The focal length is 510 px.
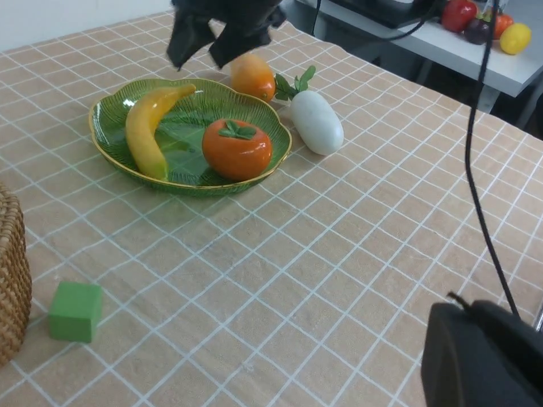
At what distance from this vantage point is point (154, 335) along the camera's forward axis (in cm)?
46.3

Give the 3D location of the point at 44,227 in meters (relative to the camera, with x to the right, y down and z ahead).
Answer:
(-0.242, 0.026, 0.545)

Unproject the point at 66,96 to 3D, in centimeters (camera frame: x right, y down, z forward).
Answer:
(-30.6, -15.9, 76.4)

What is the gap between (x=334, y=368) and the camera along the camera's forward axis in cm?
47.4

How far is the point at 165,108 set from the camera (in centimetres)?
69.4

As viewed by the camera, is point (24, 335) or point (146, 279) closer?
point (24, 335)

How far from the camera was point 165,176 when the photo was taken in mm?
614

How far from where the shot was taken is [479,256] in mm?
651

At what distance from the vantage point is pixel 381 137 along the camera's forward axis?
2.797 ft

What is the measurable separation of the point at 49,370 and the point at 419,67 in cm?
120.6

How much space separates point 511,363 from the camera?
8.8 cm

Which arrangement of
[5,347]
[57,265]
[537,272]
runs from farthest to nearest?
[537,272], [57,265], [5,347]

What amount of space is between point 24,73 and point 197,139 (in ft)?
1.022

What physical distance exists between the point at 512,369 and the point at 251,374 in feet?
1.281

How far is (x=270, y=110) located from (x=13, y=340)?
0.442 metres

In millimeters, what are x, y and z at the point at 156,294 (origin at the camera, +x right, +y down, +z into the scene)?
(-113, 90, 502)

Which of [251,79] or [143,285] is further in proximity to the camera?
[251,79]

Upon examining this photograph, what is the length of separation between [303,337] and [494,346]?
417 mm

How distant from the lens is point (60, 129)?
69.4 centimetres

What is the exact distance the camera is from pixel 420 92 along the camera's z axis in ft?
3.393

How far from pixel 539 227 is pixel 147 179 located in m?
0.541

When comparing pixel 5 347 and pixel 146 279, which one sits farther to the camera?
pixel 146 279

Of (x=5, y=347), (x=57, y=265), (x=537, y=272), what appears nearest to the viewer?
(x=5, y=347)
